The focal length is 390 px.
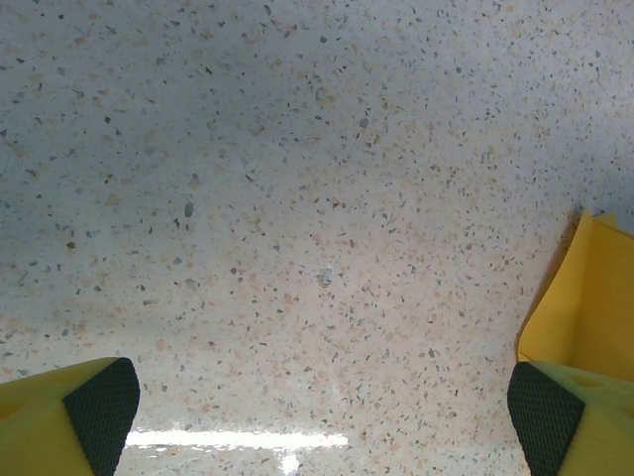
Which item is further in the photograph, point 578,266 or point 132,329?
point 578,266

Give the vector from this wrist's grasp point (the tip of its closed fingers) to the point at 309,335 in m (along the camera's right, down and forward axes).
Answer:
(-0.005, 0.009, 0.076)

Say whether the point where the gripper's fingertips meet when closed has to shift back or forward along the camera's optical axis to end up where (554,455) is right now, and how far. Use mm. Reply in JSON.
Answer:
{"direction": "back", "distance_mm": 17}

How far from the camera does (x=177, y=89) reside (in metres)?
0.14

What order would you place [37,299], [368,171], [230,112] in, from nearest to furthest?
[37,299] < [230,112] < [368,171]

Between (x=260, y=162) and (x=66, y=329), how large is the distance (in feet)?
0.30

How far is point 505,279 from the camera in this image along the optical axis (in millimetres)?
213

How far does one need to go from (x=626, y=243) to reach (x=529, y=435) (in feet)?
0.62

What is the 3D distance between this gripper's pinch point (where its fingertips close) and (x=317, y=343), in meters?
0.08

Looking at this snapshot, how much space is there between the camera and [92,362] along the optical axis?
0.09 metres

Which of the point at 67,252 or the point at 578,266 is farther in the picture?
the point at 578,266

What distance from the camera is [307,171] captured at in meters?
0.17

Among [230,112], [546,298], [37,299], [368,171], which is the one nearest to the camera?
[37,299]

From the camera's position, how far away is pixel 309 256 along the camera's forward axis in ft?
0.55

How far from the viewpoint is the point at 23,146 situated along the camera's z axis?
12.6 centimetres

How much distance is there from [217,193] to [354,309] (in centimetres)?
8.0

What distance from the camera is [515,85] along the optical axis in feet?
0.68

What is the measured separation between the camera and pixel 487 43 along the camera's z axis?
199 mm

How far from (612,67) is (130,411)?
0.31m

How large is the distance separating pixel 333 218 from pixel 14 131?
0.12 metres

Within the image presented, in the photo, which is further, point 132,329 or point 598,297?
point 598,297

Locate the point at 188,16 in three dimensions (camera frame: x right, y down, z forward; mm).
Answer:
(-48, -83, 143)

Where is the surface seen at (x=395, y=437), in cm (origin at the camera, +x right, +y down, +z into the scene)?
(3.9, 9.9, 19.0)

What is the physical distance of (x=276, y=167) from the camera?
0.523 feet

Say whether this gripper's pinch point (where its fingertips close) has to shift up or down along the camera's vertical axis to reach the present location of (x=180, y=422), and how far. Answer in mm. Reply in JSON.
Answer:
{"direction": "down", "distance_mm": 38}

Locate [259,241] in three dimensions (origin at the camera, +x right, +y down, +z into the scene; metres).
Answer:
(-0.024, 0.002, 0.158)

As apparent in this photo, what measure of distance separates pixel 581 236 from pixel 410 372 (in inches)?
5.53
